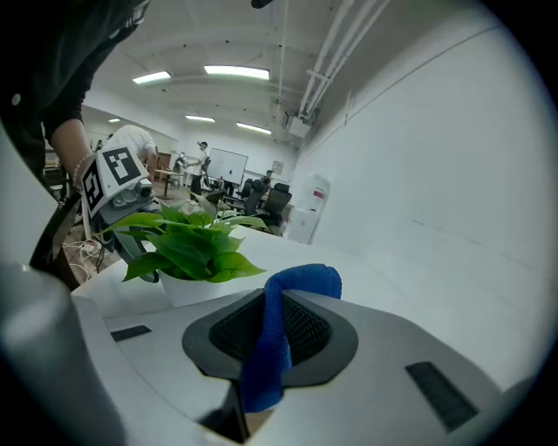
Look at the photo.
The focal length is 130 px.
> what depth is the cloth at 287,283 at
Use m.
about 0.103 metres
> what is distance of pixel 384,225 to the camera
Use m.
about 0.622 metres
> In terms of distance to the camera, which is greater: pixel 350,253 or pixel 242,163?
pixel 242,163
